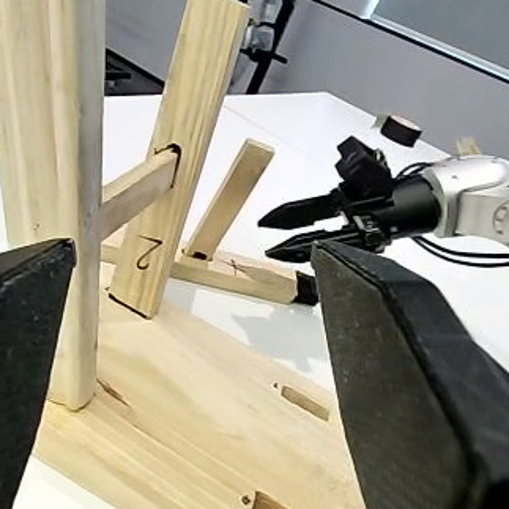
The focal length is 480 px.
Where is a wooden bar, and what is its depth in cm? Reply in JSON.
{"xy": [41, 18], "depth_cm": 14.0}
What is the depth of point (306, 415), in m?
0.317
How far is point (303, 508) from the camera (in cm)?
25.8
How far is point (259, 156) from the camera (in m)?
0.375
